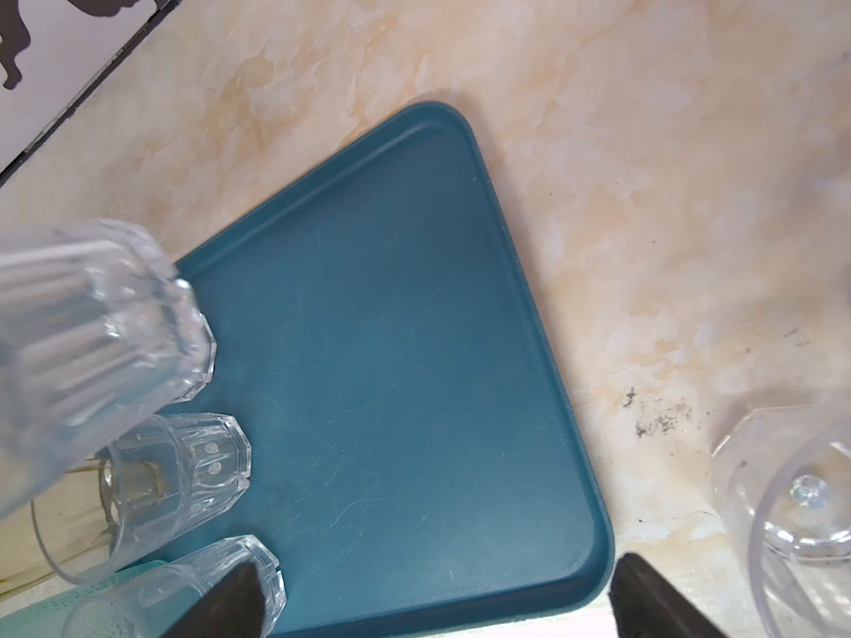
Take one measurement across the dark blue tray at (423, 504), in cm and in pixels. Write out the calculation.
True size ≈ 28.4 cm
Edges: (265, 202), (412, 635)
Size in pixels = sqrt((412 - 265)^2 + (635 - 202)^2) = 457 px
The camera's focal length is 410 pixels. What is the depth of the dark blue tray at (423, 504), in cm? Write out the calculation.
Distance = focal length * true size / size in pixels = 410 * 28.4 / 457 = 25.5 cm
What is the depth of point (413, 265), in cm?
25.1
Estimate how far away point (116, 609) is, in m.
0.23
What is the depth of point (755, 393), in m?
0.19
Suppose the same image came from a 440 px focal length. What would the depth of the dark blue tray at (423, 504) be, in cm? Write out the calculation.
Distance = focal length * true size / size in pixels = 440 * 28.4 / 457 = 27.3 cm
